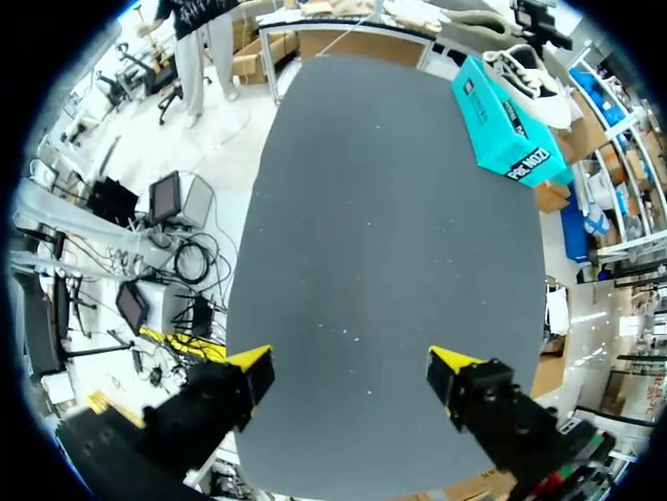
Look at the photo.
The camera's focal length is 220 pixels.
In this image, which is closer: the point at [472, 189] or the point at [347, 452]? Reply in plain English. Depth-wise, of the point at [472, 189] and the point at [347, 452], the nearer is the point at [347, 452].
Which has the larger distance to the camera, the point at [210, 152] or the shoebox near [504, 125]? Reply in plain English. Between the point at [210, 152] and the shoebox near [504, 125], the one lying at greater depth is the point at [210, 152].
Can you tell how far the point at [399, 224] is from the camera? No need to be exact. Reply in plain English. Seen from the camera, the point at [399, 224] lies at a depth of 14 in.
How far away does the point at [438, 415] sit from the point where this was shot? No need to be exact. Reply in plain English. From the lens, the point at [438, 415] is about 13 in away.
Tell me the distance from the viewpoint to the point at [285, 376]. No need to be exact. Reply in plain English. In this image, the depth of the point at [285, 376] is roughly 12 in.
